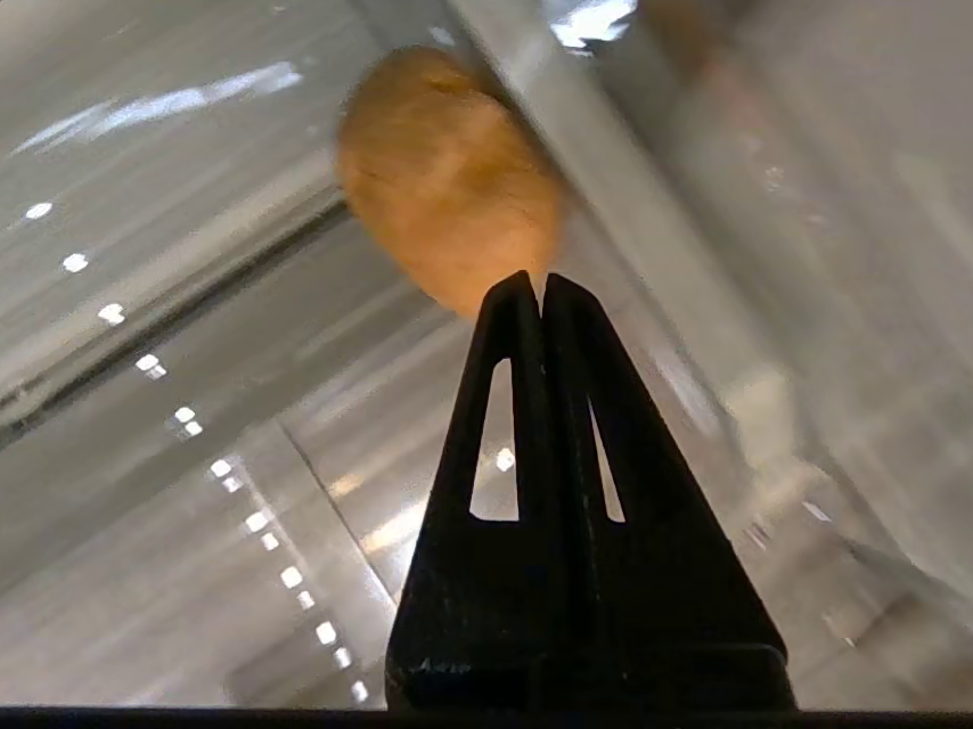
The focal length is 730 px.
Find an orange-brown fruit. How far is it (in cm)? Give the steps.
Location: (451, 186)
Endpoints: (380, 245), (514, 122)
Size in pixels = sqrt((514 - 380)**2 + (245 - 122)**2) = 182 px
Actual size ~ 5.2 cm
Distance from the camera = focal length * actual size / size in pixels = 730 * 5.2 / 182 = 20.9 cm
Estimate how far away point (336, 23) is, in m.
0.271
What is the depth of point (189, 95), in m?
0.272
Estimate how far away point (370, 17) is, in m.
0.268
